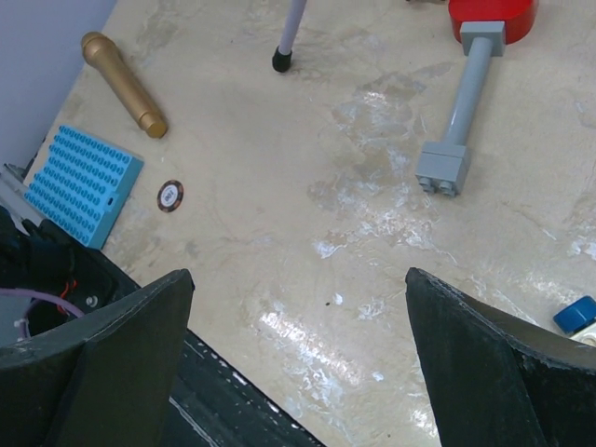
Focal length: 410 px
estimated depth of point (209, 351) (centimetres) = 40
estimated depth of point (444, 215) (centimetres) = 33
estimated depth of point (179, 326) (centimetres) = 13
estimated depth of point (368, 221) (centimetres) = 36
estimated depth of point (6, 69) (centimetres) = 63
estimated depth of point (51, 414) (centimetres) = 7
